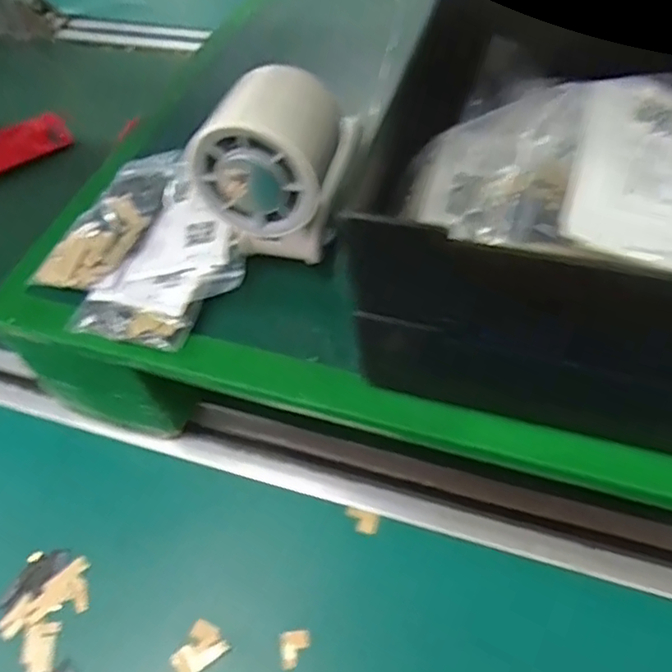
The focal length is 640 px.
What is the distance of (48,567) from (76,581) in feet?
0.068

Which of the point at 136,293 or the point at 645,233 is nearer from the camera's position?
the point at 645,233

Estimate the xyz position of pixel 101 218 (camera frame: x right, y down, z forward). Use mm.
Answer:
(-135, -68, 367)

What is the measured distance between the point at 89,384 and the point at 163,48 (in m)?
0.492

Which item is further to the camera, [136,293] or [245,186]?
[136,293]

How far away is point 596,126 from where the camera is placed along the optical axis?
24.0 cm

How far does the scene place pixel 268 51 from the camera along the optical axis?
489 millimetres

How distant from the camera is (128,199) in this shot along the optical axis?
1.238 ft

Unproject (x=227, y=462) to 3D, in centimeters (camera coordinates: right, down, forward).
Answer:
(-7.0, 8.1, 41.0)

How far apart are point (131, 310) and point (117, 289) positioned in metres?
0.019

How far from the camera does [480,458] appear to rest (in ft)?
1.051

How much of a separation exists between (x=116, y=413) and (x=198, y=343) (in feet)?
0.393

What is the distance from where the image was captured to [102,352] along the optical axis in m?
0.327

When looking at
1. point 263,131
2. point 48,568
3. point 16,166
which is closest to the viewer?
point 263,131

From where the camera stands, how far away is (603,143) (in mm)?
236

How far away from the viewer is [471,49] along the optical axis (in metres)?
0.292

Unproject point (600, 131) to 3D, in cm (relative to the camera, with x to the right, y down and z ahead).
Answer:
(9.9, -7.7, 24.0)

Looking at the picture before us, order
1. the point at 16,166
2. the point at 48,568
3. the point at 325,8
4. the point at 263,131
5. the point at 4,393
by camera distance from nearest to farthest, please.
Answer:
the point at 263,131 → the point at 48,568 → the point at 4,393 → the point at 325,8 → the point at 16,166

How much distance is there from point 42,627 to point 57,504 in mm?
978

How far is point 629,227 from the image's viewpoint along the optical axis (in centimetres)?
22.0

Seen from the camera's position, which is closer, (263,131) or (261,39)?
(263,131)

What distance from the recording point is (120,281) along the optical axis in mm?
340

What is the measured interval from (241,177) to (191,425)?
0.618 feet
